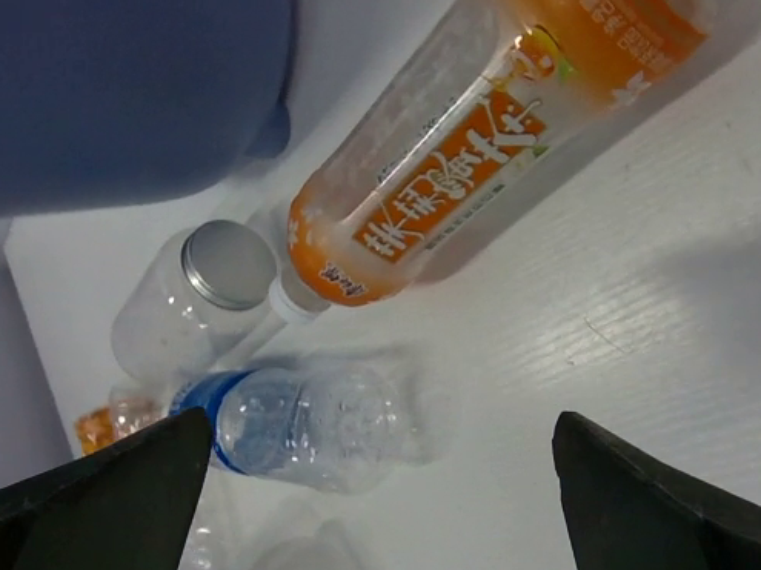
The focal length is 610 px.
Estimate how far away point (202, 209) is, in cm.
41.3
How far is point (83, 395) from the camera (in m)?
0.668
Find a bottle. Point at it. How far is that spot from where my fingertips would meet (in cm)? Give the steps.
Where the fingertips would meet: at (378, 426), depth ~ 14.9 cm
Bottle: at (528, 62), depth ~ 16.6 cm
Ahead = object depth - fingertip depth = 16.6 - 14.9 = 1.7 cm
Right of the fingertips ~ 4.1 cm
Down from the fingertips ~ -9.8 cm
Total distance = sqrt(ahead**2 + right**2 + down**2) = sqrt(1.7**2 + 4.1**2 + (-9.8)**2) = 10.8 cm
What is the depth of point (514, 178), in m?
0.199
